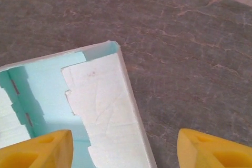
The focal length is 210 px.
1. Is the box seen at (103, 111) sitting left or right of the fingertips?
left
2. Question for the scene: gripper goes 1 inch ahead in its facing direction — is the box seen at (103, 111) still beyond it? (yes/no)
yes
